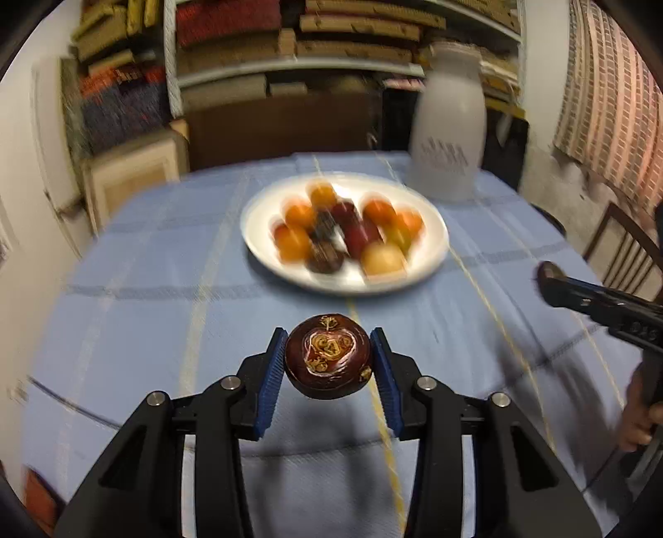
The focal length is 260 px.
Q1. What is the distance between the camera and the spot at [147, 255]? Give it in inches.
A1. 12.2 in

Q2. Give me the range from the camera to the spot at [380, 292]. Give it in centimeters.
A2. 26.2 cm

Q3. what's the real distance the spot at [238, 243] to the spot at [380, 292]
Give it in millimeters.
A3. 195 mm

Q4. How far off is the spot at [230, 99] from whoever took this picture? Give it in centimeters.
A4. 88.0 cm

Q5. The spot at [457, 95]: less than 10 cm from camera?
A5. No

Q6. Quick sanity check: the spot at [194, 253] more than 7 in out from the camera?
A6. Yes

